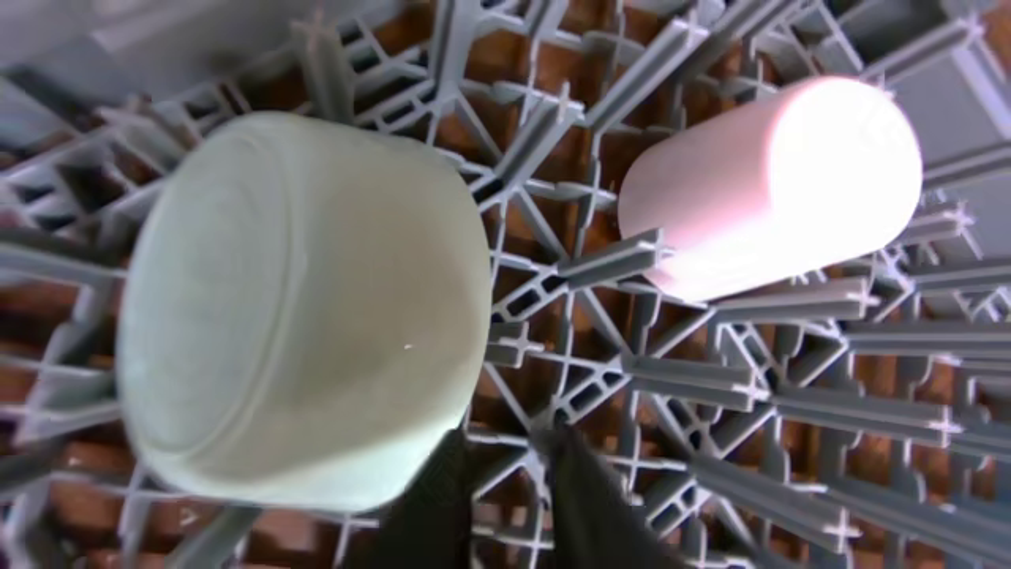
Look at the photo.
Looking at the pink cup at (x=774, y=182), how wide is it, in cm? 6.0 centimetres
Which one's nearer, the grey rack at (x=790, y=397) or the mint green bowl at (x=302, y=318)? the mint green bowl
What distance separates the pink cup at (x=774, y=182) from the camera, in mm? 154 millimetres
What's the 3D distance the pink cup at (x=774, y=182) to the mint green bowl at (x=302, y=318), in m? 0.139 metres
